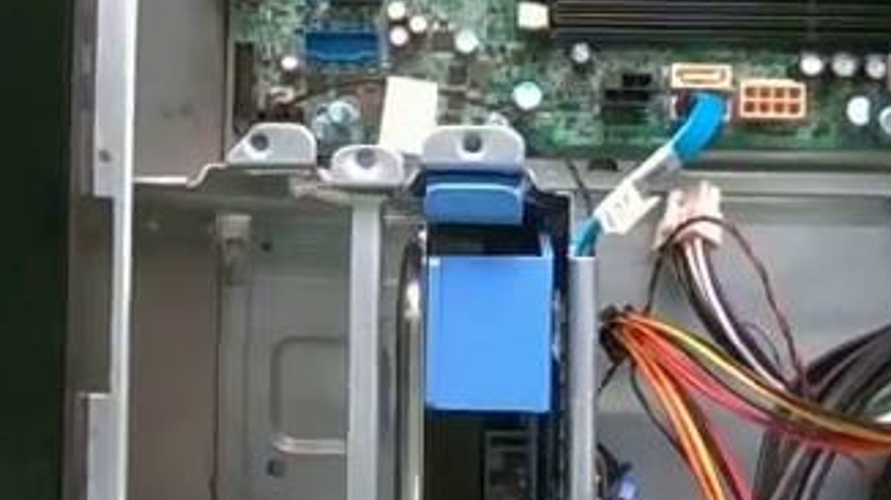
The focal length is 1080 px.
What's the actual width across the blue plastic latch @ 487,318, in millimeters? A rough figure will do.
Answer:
Something like 21 millimetres.
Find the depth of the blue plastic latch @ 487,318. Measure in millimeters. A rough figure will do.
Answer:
Somewhere near 184 millimetres.
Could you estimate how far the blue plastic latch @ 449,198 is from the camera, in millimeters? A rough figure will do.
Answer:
The camera is 180 millimetres from the blue plastic latch @ 449,198.
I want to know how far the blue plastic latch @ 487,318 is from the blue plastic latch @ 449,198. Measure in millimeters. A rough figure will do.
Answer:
roughly 22 millimetres
